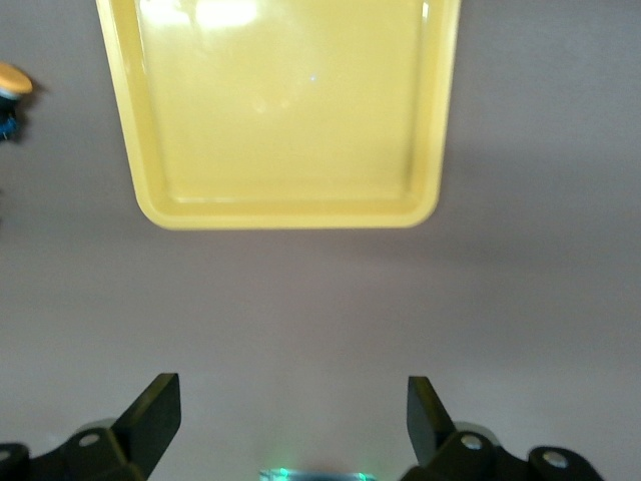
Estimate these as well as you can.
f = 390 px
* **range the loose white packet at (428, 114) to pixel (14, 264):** not visible
